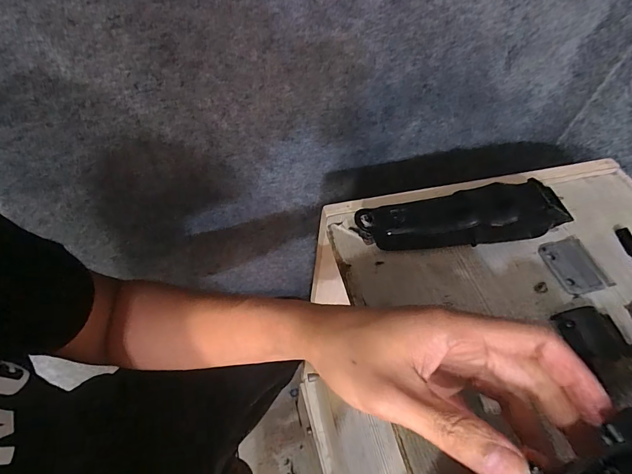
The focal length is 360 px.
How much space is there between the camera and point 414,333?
210 mm

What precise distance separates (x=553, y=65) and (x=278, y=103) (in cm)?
33.7

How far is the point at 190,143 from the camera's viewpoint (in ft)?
1.313

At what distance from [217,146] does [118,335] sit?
22.9 cm

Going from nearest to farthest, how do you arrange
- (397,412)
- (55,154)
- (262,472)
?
(397,412)
(55,154)
(262,472)

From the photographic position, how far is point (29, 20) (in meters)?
0.260

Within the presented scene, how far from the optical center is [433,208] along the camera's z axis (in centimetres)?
32.1

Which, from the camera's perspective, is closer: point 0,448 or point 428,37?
point 0,448

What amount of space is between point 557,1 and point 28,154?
564mm

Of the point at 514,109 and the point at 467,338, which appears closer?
the point at 467,338

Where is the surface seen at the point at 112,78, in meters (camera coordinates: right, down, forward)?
(-0.186, -0.144, 0.314)

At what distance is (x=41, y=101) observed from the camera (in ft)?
1.020

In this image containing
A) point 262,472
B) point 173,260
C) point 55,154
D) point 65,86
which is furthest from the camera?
point 262,472

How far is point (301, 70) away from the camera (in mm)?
368

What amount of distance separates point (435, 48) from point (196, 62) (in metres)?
0.247

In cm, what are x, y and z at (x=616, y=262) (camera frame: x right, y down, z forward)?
(24.9, 2.2, 33.1)

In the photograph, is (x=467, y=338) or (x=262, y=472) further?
(x=262, y=472)

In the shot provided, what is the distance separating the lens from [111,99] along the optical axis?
32.9 centimetres

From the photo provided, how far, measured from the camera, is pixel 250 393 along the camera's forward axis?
23.64 inches

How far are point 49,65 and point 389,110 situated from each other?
35.0cm

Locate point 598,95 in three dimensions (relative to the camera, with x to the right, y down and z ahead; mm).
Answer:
(310, -157, 436)

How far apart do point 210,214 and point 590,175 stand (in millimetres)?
438

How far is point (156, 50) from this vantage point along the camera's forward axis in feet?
1.013
